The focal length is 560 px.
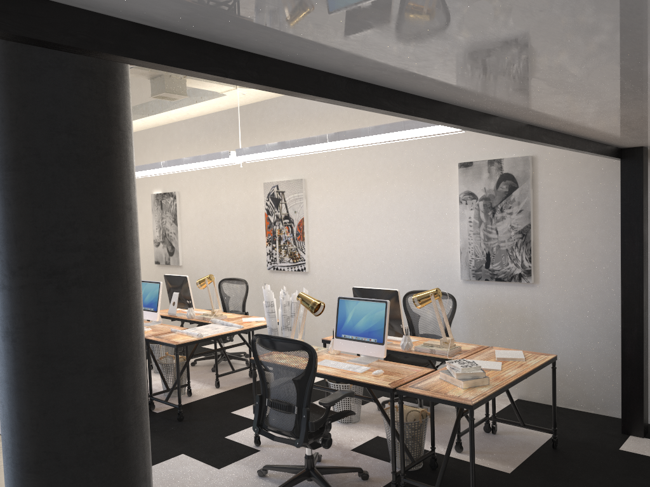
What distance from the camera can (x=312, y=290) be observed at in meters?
7.19

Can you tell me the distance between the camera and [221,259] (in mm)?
8376

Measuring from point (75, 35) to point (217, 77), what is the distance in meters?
0.38

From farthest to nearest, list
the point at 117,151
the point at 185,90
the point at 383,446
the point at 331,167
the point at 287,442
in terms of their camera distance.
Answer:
the point at 331,167, the point at 185,90, the point at 383,446, the point at 287,442, the point at 117,151

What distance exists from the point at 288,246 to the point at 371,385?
3856mm

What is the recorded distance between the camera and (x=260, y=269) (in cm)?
782

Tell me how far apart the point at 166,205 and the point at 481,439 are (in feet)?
21.1

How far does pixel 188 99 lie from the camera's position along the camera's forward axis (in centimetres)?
612

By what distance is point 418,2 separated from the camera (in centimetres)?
122

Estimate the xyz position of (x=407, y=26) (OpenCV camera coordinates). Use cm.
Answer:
(20, -55, 138)

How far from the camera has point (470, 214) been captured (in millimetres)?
5618

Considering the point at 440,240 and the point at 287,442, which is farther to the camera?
the point at 440,240

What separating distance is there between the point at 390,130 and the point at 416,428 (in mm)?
2222

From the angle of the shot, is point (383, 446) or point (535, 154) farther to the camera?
point (535, 154)

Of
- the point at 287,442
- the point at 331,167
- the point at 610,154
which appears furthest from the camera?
the point at 331,167

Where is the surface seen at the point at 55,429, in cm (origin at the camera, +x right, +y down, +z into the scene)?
(-93, 61, 195)

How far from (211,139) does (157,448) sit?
4989 mm

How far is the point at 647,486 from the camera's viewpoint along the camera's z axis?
367 cm

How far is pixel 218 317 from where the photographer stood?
20.6 feet

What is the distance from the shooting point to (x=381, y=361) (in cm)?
424

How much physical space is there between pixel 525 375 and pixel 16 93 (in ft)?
11.0

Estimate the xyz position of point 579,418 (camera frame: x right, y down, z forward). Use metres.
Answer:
(2.21, 1.45, 4.89)

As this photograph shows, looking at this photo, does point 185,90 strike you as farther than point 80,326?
Yes
